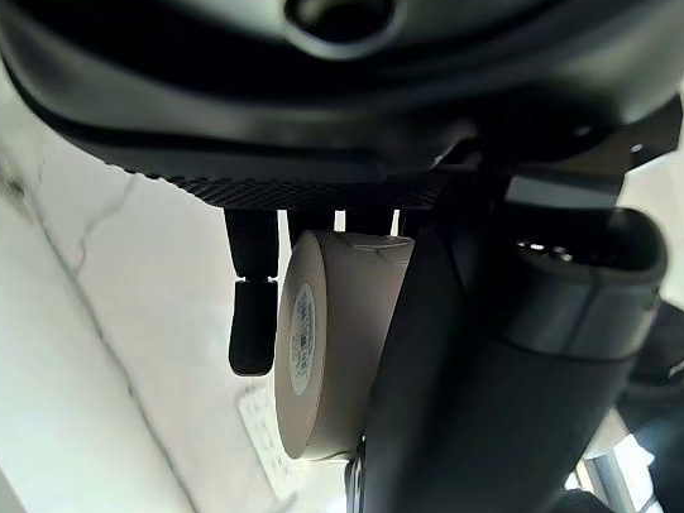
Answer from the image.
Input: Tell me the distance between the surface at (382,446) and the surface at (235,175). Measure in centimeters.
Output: 6.1cm.
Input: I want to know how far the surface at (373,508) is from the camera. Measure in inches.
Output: 3.2in.
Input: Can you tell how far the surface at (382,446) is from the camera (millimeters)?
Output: 78mm.
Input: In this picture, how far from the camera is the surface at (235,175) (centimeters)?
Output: 6.9cm.
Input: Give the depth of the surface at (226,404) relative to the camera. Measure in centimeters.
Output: 67.8cm.
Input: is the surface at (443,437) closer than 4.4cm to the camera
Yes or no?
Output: No.
